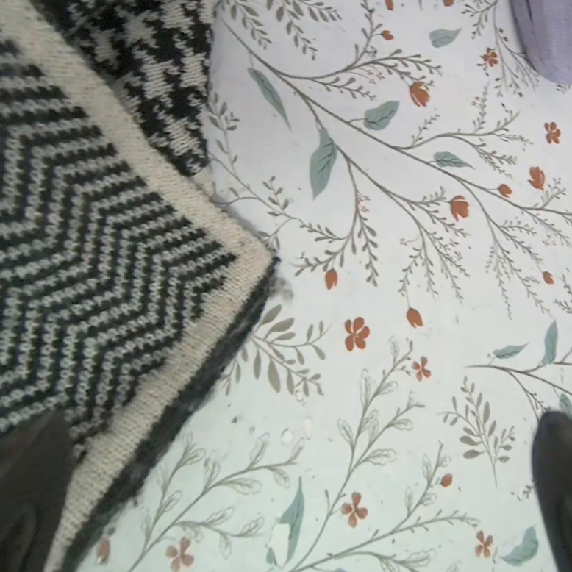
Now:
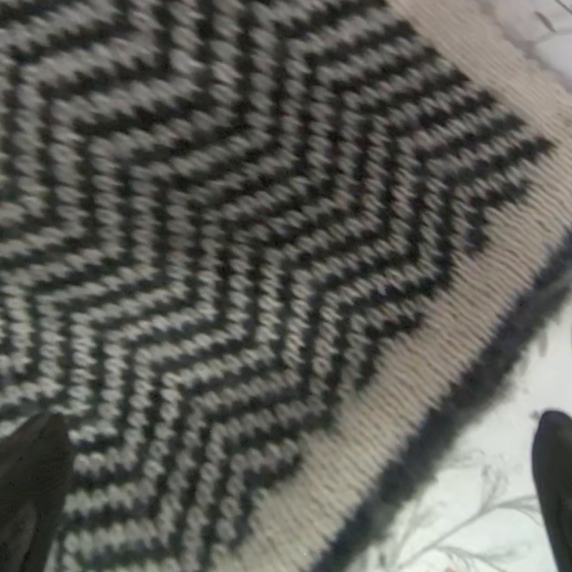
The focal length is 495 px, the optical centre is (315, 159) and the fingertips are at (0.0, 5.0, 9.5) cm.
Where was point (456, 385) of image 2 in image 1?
[181, 391]
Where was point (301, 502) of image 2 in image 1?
[85, 476]
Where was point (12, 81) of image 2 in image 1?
out of view
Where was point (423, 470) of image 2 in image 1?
[162, 443]
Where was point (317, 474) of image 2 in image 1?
[96, 457]
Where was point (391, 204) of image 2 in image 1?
[148, 294]
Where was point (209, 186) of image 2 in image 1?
[35, 284]
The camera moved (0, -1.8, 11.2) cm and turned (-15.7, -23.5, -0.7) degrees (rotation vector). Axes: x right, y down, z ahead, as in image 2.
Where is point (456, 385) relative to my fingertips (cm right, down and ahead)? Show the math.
Match in image 1: (181, 391)
Lens distortion: small
Without the rotation = (181, 391) rotated by (15.7, 23.5, 0.7) degrees = (390, 236)
Parallax in y = 236 - 385 = -149 px
Pixels from centre = 236 - 159 = 77 px
Depth = (focal length × move down - pixels from centre × move ahead) / parallax = (495 × (-1.8) - 77 × 11.2) / (-149) = (-891 - 862.4) / (-149) = -1753.4 / (-149) = 11.8 cm
Right of the camera ≈ 3.4 cm
Down from the camera ≈ 5.0 cm
Offset = (right, down, depth) - fingertips = (3.4, 5.0, 11.8) - (0.0, 5.0, 9.5) = (3.4, 0.0, 2.3) cm
Between the fingers? no
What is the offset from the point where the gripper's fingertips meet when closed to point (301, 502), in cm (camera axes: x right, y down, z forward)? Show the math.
Match in image 1: (85, 476)
Lens distortion: small
Without the rotation = (85, 476) rotated by (15.7, 23.5, 0.7) degrees = (314, 290)
Parallax in y = 290 - 502 = -212 px
Pixels from centre = 290 - 159 = 131 px
Depth = (focal length × move down - pixels from centre × move ahead) / parallax = (495 × (-1.8) - 131 × 11.2) / (-212) = (-891 - 1467.2) / (-212) = -2358.2 / (-212) = 11.1 cm
Right of the camera ≈ -0.3 cm
Down from the camera ≈ 7.2 cm
Offset = (right, down, depth) - fingertips = (-0.3, 7.2, 11.1) - (0.0, 5.0, 9.5) = (-0.3, 2.2, 1.6) cm
Between the fingers? no
